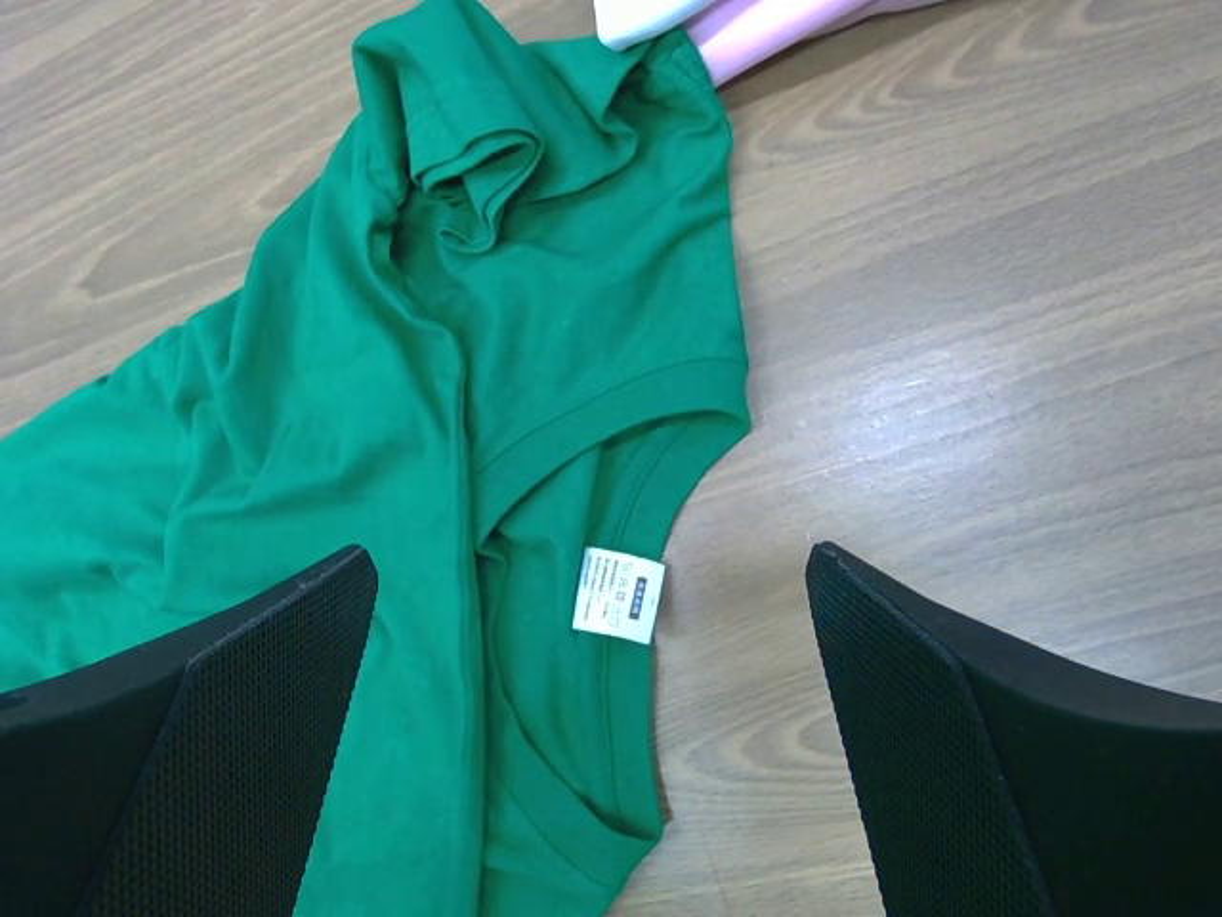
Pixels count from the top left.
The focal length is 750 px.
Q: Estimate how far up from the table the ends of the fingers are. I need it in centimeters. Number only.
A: 13.4
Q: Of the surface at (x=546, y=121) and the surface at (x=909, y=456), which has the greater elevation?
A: surface at (x=546, y=121)
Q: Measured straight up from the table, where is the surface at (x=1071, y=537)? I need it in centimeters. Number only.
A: 0.0
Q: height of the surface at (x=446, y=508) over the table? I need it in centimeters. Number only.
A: 2.0
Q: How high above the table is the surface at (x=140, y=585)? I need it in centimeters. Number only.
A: 1.8
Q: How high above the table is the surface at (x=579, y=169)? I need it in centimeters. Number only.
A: 1.9
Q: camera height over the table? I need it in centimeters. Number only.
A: 27.7
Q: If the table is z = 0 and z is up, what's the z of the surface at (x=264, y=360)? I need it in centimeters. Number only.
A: 1.8
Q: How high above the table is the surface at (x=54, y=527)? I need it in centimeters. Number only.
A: 1.6
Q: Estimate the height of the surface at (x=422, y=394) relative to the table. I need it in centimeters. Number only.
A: 2.1
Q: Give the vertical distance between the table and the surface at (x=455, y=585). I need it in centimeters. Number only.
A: 1.9
